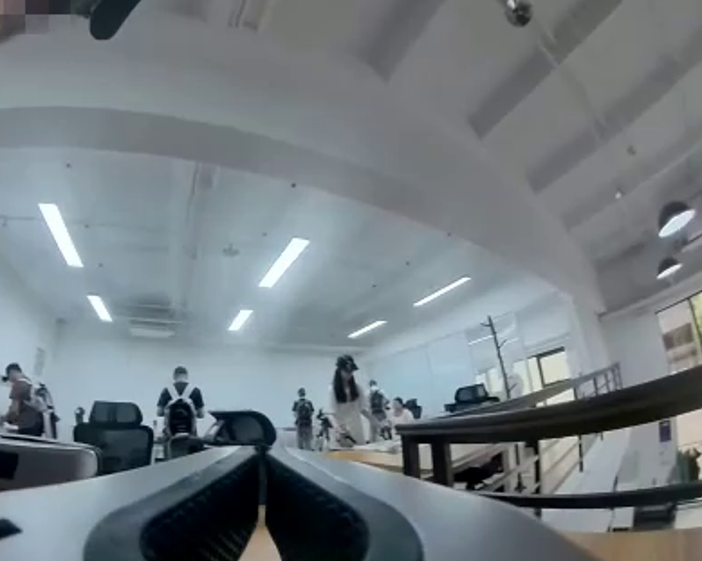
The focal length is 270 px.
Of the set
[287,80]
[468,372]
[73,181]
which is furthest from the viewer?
[468,372]

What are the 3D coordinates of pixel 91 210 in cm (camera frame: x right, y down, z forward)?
(-311.9, -101.7, 237.4)

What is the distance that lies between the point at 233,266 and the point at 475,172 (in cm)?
372.8

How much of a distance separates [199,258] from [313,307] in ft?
10.787

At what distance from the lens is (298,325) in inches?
276.45

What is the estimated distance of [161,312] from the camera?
4.776 metres

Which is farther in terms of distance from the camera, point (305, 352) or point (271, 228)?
point (305, 352)

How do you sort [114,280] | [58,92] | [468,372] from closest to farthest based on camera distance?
[58,92] < [114,280] < [468,372]

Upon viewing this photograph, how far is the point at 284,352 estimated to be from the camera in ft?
21.467

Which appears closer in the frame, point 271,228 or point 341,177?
point 341,177

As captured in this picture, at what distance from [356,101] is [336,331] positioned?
618.9 cm

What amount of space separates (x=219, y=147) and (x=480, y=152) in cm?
320.4

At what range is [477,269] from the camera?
5870 mm

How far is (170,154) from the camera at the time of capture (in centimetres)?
100.5

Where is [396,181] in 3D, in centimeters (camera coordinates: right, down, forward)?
(26.1, -54.4, 153.5)

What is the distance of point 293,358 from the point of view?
6.631m

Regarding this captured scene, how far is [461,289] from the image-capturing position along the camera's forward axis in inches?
250.77

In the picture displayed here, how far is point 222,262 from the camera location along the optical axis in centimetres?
422.0

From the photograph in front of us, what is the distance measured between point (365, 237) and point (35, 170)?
15.505 ft

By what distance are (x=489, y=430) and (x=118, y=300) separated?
596.9cm

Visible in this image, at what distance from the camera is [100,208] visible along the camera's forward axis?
7.950ft

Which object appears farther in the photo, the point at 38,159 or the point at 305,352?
the point at 305,352

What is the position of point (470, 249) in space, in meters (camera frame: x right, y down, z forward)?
(2.325, -0.610, 5.452)
